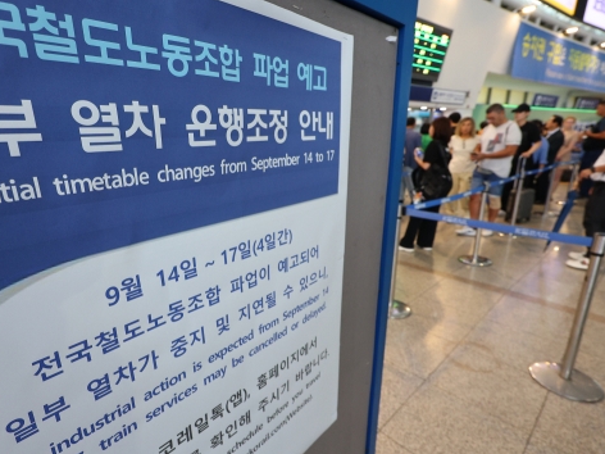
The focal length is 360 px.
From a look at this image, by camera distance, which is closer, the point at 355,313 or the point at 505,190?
the point at 355,313

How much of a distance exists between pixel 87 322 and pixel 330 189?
1.86 feet

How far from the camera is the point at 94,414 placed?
498mm

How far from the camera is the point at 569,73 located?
10711 mm

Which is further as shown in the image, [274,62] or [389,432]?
[389,432]

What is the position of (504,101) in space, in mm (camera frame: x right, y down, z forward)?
(6600, -4131, 12657)

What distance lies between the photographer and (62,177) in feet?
1.36

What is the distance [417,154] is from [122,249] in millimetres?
5182

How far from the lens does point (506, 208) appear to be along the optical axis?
6315 millimetres

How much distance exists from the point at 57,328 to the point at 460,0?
809 cm

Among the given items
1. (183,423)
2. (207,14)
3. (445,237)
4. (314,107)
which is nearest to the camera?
(207,14)

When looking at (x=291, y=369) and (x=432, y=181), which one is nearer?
(x=291, y=369)

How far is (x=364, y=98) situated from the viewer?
2.93 ft

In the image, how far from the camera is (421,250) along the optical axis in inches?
182

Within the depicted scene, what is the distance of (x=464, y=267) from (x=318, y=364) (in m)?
3.58

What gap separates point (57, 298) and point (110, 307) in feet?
0.23

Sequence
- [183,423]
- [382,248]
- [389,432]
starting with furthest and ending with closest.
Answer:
[389,432] → [382,248] → [183,423]

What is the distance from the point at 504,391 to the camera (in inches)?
87.5

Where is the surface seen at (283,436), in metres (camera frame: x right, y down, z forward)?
(-0.05, 0.53, 0.89)

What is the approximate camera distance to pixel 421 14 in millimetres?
5868

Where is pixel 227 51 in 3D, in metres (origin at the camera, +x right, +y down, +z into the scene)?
(-0.12, -0.28, 0.56)

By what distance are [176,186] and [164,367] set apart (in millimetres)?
302

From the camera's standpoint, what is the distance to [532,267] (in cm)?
420
